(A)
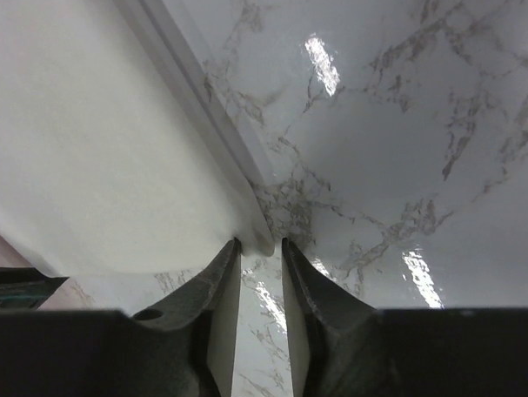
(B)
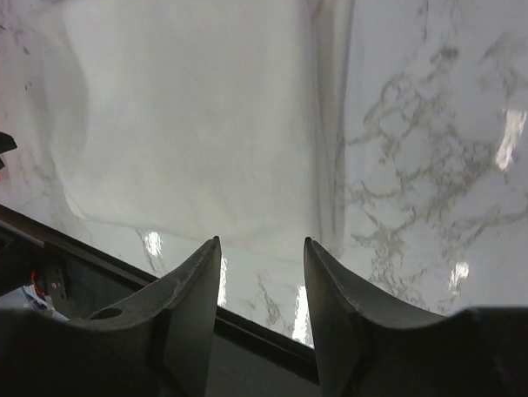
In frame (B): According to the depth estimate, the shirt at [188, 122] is 0.23 m from the camera.
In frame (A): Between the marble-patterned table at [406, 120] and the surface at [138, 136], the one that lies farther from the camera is the surface at [138, 136].
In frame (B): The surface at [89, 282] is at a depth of 0.44 m.
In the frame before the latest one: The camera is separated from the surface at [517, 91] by 0.08 m.
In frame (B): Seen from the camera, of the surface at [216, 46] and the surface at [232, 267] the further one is the surface at [232, 267].
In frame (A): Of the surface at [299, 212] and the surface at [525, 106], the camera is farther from the surface at [299, 212].
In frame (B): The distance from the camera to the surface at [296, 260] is 0.24 m.
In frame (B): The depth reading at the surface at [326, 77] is 0.21 m.
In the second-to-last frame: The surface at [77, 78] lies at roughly 0.14 m from the camera.
